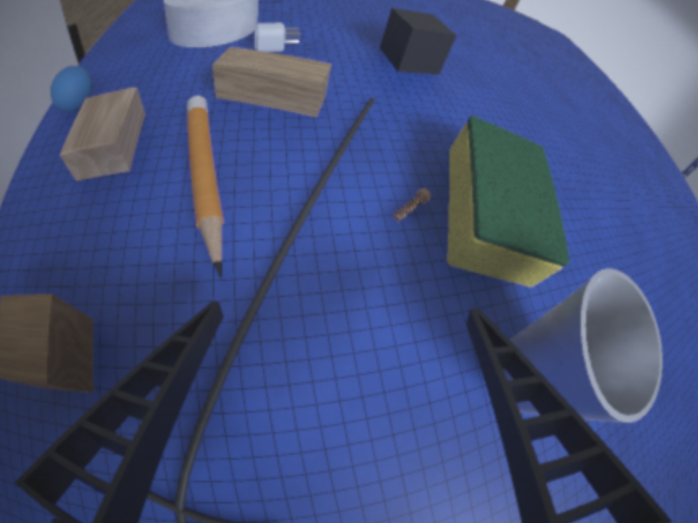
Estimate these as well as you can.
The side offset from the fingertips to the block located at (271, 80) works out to 6.0 centimetres left.
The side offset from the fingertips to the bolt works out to 4.0 centimetres right.
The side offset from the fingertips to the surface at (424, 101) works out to 6.4 centimetres right.
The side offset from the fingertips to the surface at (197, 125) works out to 10.5 centimetres left.
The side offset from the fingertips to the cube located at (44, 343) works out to 12.7 centimetres left.
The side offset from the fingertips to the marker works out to 8.4 centimetres left.
